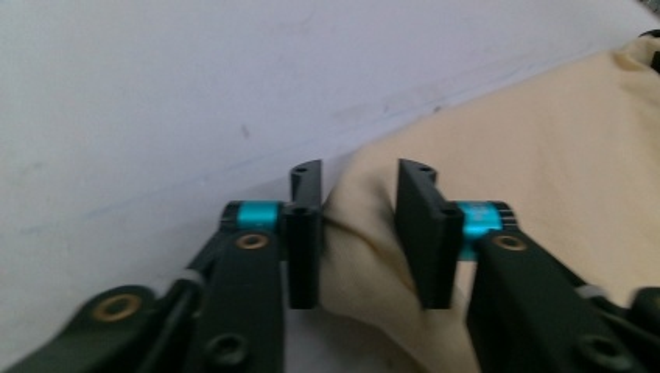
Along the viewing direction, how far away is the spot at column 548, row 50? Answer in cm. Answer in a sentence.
Seen from the camera, the spot at column 548, row 50 lies at a depth of 25.4 cm.

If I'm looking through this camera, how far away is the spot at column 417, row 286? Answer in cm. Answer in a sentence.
The camera is separated from the spot at column 417, row 286 by 8.8 cm.

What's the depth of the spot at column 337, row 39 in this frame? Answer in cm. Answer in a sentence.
The scene depth at the spot at column 337, row 39 is 16.9 cm.

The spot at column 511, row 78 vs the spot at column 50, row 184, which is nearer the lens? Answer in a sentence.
Out of the spot at column 511, row 78 and the spot at column 50, row 184, closest to the camera is the spot at column 50, row 184.

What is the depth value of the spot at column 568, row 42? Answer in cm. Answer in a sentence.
Measured from the camera, the spot at column 568, row 42 is 27.7 cm away.

